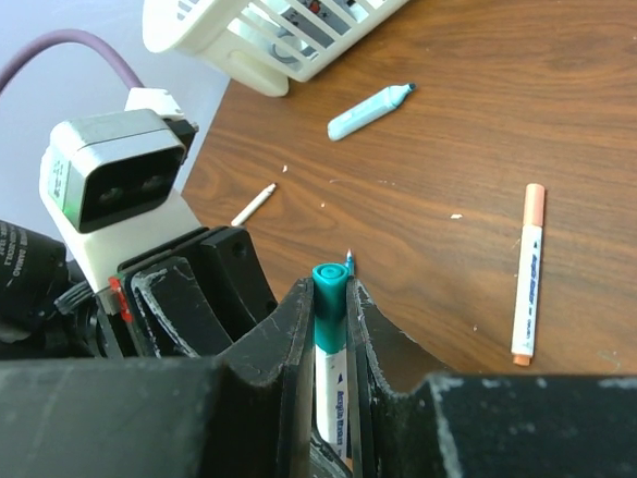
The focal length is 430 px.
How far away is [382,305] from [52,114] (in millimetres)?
498

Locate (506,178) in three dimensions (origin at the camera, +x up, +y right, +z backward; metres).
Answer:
(0.046, 0.141, -0.314)

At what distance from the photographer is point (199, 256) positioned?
0.632 feet

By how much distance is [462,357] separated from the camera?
0.303 metres

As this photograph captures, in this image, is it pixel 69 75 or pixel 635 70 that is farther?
pixel 69 75

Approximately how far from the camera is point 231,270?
0.629 feet

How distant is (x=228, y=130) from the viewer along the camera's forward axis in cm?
62.0

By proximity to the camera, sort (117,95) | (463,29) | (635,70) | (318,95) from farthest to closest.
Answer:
(117,95)
(318,95)
(463,29)
(635,70)

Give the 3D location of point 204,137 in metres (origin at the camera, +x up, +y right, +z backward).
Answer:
(0.157, -0.177, -0.668)

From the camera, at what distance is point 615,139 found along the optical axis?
0.883 ft

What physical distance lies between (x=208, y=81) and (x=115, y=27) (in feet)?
0.467

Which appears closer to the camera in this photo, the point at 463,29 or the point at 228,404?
the point at 228,404

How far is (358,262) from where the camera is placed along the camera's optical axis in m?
0.391

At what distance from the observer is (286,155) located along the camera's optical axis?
0.507 metres

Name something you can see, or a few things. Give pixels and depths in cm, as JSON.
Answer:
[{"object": "teal cap", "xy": [328, 296], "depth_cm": 13.9}, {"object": "salmon-ended pen", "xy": [529, 274], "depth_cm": 27.6}, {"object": "thick light blue pen", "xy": [369, 113], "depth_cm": 41.4}, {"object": "barrel", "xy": [337, 394], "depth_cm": 16.5}, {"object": "thin white pen", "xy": [253, 204], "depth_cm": 51.4}]

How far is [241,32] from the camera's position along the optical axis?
0.422 metres

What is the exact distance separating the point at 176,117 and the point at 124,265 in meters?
0.070

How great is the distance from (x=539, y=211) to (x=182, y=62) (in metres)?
0.555
